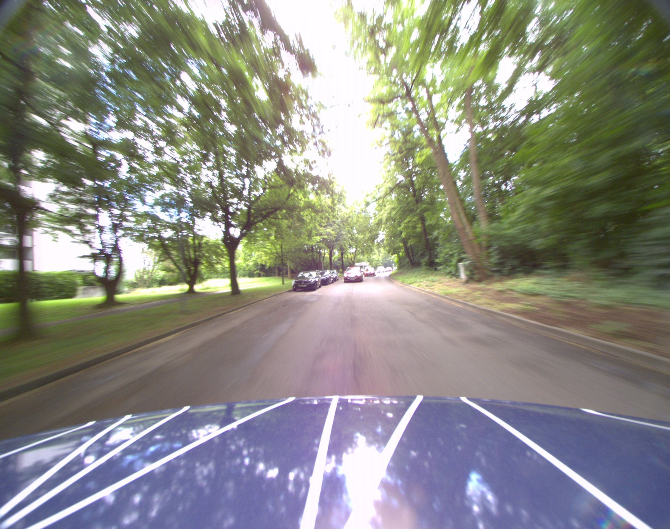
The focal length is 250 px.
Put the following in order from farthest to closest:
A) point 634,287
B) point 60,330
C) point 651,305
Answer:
1. point 60,330
2. point 634,287
3. point 651,305

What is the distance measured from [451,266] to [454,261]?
2.93 m

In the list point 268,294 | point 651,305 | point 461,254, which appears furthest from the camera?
point 268,294

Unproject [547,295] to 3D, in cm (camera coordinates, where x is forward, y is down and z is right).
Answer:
(710, 91, 611)

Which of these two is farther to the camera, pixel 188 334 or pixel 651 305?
pixel 188 334

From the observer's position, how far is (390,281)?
86.4ft

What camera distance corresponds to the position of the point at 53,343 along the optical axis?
604 cm

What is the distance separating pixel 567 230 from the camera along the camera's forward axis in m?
6.72

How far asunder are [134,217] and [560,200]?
2510 cm

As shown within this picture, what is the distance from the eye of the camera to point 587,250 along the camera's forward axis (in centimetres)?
727

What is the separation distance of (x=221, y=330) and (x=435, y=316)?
6699 millimetres

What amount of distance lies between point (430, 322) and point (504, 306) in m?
2.45

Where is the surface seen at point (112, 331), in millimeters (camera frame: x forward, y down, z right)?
(7567, 2044, -6806)

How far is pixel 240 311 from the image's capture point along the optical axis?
33.5ft

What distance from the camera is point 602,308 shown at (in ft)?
17.5

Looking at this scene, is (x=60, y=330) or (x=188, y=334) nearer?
(x=188, y=334)

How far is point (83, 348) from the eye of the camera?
557 cm

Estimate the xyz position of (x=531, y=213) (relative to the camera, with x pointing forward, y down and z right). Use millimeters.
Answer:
(7168, -1463, 5650)

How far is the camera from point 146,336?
6.48m

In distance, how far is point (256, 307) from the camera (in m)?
11.2

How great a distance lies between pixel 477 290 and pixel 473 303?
6.92 feet

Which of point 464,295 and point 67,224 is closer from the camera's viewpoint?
point 464,295

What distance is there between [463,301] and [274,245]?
18.9 m
